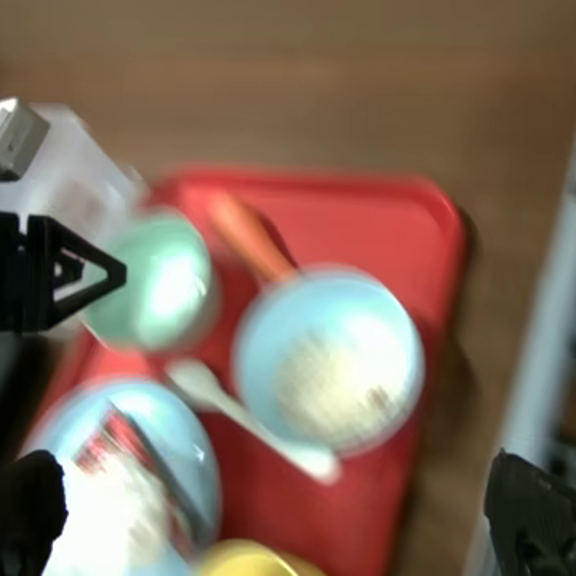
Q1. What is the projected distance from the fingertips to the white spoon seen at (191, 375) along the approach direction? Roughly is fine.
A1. 270 mm

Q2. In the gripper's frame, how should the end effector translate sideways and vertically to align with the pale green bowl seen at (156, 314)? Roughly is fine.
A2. 101 mm to the left / 132 mm down

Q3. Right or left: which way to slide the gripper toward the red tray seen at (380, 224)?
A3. right

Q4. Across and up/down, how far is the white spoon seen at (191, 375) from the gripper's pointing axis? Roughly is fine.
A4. 66 mm to the left / 161 mm down

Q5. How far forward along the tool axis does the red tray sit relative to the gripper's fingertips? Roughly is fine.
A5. 321 mm

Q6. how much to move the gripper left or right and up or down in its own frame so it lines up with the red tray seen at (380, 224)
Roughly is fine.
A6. 82 mm to the right / 54 mm down

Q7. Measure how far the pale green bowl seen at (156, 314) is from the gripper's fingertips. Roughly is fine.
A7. 358 mm

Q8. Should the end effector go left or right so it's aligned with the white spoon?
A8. left

